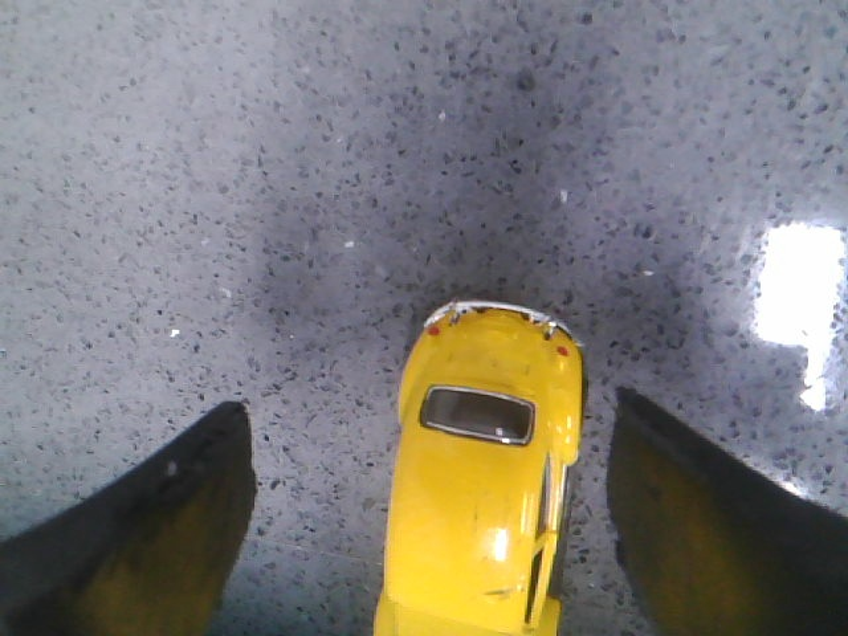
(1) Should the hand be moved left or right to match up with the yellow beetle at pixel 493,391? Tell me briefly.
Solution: Confirmed: right.
